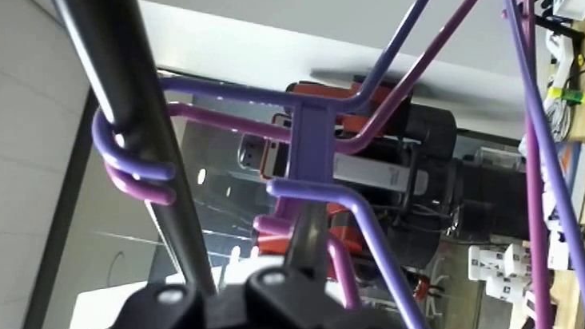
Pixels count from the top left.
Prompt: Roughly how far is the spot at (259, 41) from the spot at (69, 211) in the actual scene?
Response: 142 cm

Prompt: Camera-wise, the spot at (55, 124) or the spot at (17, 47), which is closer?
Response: The spot at (17, 47)

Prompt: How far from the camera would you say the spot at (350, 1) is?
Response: 211 cm

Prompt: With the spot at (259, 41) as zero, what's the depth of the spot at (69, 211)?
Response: 76 cm

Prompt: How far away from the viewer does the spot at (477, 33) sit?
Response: 205 cm

